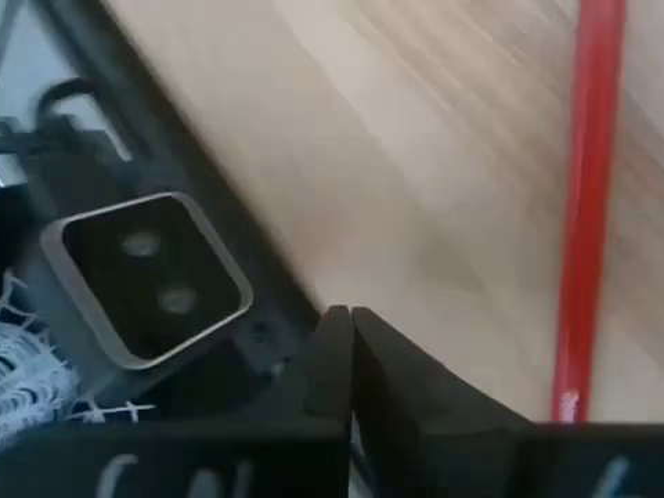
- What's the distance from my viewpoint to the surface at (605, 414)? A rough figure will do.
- 4 inches
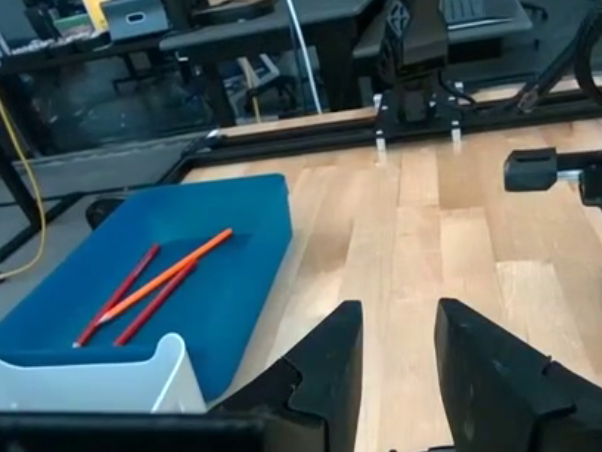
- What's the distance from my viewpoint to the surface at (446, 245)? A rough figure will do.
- 18 inches
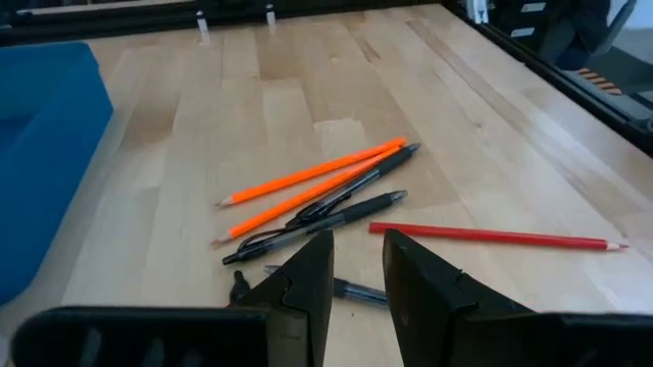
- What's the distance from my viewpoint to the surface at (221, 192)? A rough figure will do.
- 11 inches
